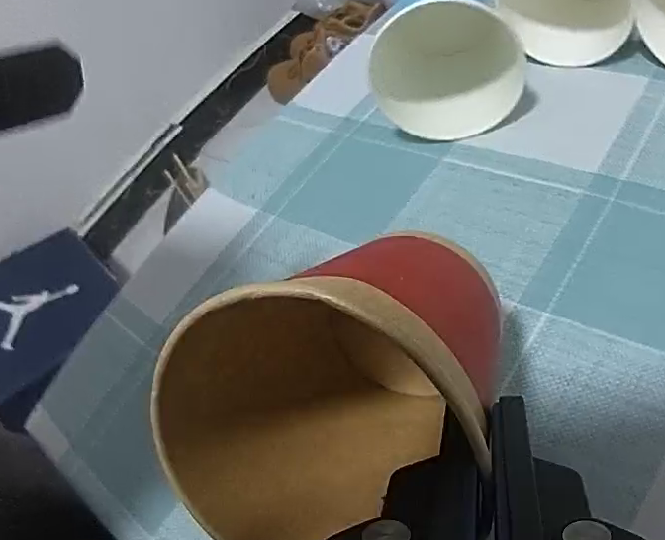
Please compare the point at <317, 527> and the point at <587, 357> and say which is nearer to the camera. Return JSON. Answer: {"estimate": "point at <317, 527>"}
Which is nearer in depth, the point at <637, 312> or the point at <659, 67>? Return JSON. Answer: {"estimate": "point at <637, 312>"}
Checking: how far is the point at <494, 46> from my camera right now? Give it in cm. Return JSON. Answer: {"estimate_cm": 24.5}
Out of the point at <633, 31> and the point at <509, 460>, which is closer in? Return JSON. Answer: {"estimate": "point at <509, 460>"}
